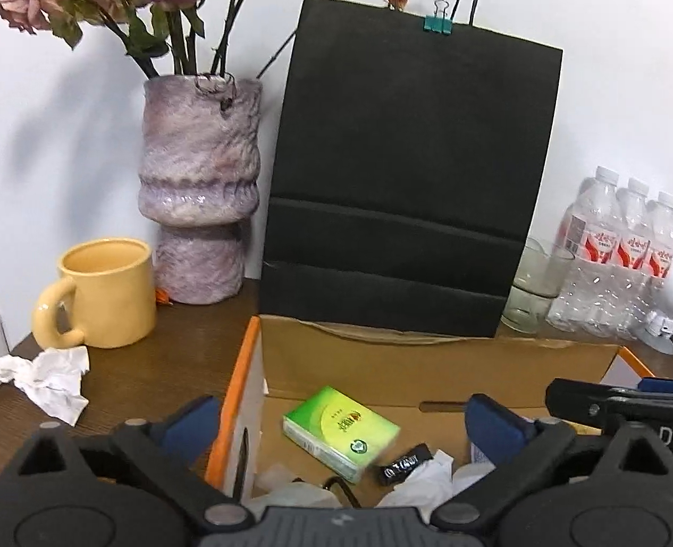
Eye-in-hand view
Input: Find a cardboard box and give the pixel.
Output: column 426, row 365
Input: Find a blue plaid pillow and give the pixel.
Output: I don't see any blue plaid pillow in this image.
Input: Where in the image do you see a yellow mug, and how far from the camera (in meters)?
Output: column 104, row 301, 0.31 m
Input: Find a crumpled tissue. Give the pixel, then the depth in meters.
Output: column 35, row 381, 0.24 m
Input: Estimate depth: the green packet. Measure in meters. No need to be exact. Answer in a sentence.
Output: That's 0.25 m.
